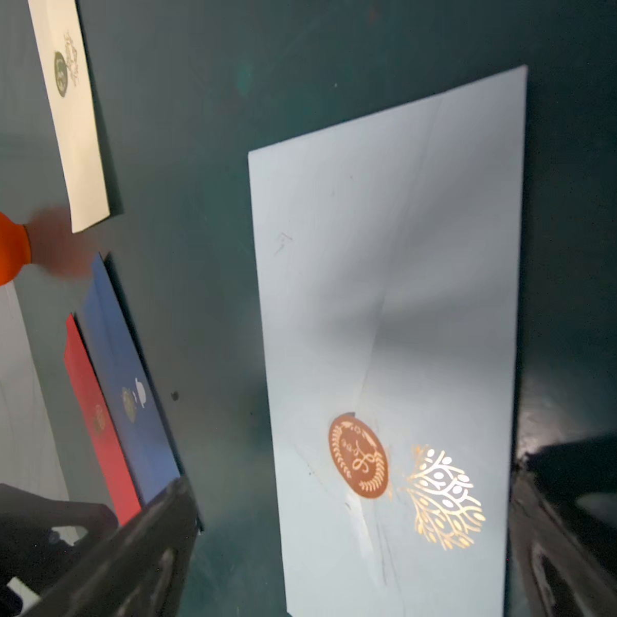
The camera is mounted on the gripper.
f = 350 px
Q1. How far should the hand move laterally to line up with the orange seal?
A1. 0.4 centimetres to the right.

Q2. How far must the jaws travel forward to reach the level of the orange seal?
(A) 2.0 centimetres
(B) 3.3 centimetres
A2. (B)

